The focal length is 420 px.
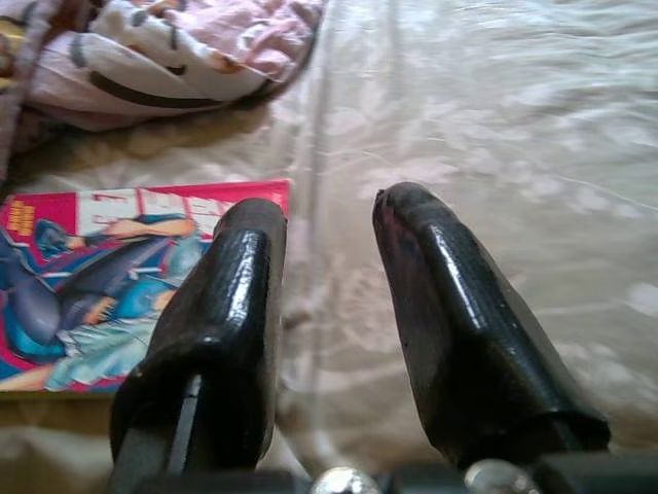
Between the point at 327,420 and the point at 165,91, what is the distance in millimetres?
278

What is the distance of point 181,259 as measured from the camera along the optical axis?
0.256m

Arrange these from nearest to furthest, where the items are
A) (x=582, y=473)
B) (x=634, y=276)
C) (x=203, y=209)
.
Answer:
(x=582, y=473)
(x=634, y=276)
(x=203, y=209)

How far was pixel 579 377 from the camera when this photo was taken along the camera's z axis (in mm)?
203

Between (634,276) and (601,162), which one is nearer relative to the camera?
(634,276)

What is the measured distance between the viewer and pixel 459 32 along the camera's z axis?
1.382 ft

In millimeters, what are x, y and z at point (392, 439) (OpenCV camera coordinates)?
(33, 96, 199)

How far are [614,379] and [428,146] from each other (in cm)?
19.3

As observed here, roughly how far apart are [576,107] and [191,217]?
0.314 meters

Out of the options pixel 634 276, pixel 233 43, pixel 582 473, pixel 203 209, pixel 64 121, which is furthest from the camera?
pixel 233 43

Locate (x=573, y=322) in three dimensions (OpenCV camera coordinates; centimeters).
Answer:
(13.4, 4.3, 21.8)

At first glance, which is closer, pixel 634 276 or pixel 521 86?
pixel 634 276

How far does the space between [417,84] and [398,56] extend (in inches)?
2.12

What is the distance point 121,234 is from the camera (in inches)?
10.70

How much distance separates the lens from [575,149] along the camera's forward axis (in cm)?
29.9

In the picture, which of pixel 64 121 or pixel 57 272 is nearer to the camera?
pixel 57 272

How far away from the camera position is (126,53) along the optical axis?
323mm

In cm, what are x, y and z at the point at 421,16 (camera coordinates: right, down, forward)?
(10.7, -25.0, 44.9)

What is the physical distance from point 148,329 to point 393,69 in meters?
0.311

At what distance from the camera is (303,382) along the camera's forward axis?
0.209 m

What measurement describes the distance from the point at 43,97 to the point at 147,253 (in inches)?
6.53

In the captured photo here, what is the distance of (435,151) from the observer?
1.020 feet

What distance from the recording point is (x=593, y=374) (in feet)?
0.668
